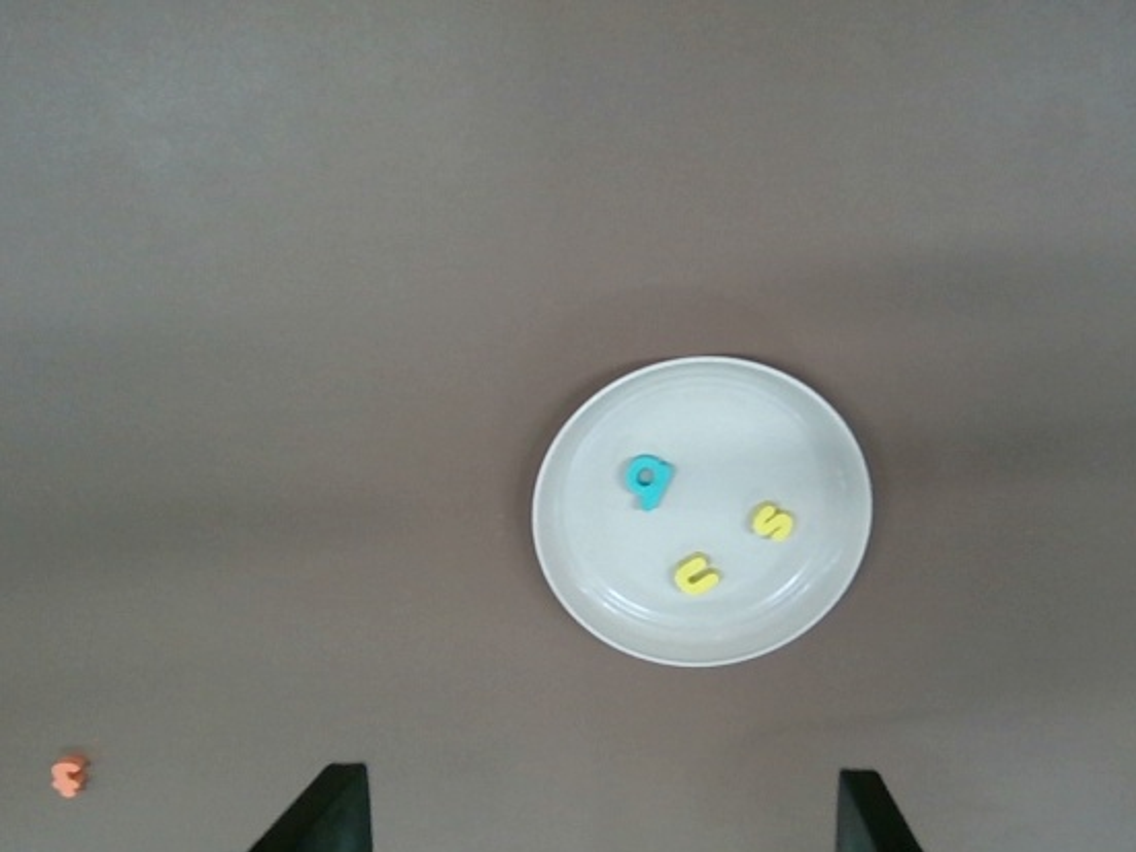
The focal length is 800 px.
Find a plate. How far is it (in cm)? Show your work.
Pixel: (702, 513)
Edge pixels: (534, 511), (871, 511)
Size in pixels = 871 - 534 = 337 px
Real size ≈ 19.7 cm
Distance = focal length * real size / size in pixels = 800 * 19.7 / 337 = 46.8 cm
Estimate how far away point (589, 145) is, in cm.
40.9
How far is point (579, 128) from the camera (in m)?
0.406
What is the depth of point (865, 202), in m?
0.424
